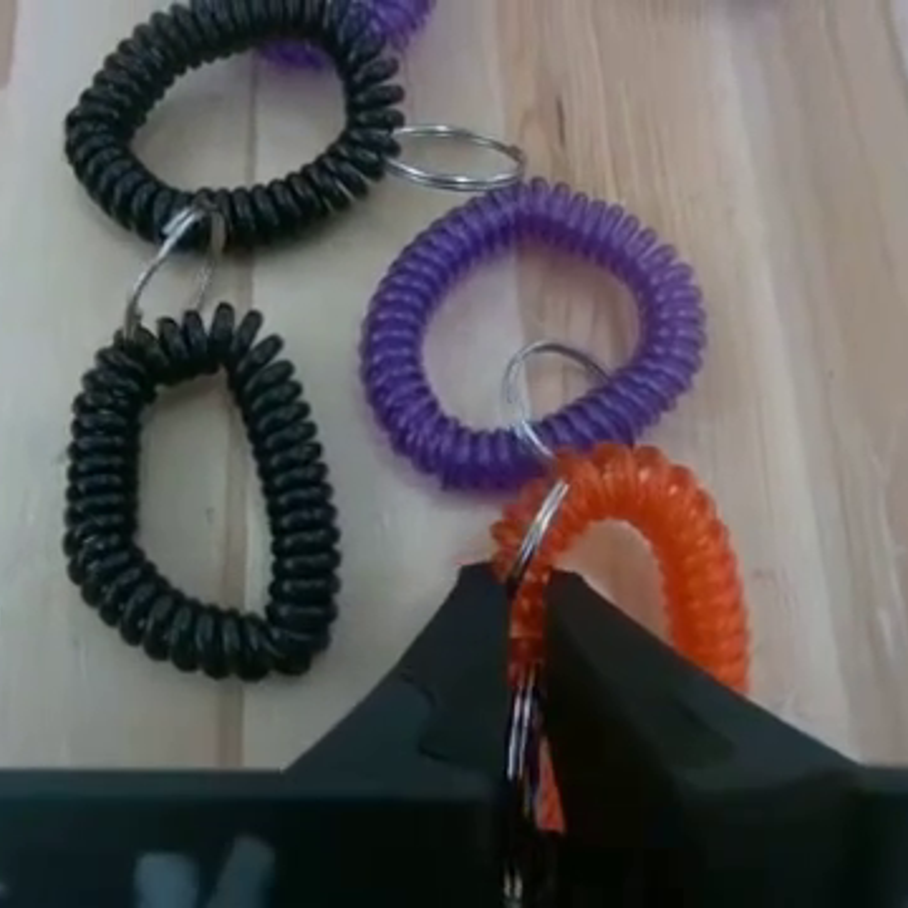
Guess how far the purple keychain near column 477, row 457 is from the lens. Give it in millimetres. Roughly is fine. Don't use digits.
One hundred twenty-one millimetres.
Please work out how wide the black spring keychain near column 225, row 641 is. Give it in millimetres. Roughly is fine. Don't use digits.
Thirty-six millimetres.
How much distance separates the camera from the black spring keychain near column 225, row 641 in millimetres? Roughly is fine. Don't use digits.
One hundred thirteen millimetres.
Check the length of the black spring keychain near column 225, row 641. Give it in millimetres. Roughly is fine. Don't use digits.
Seventy-one millimetres.
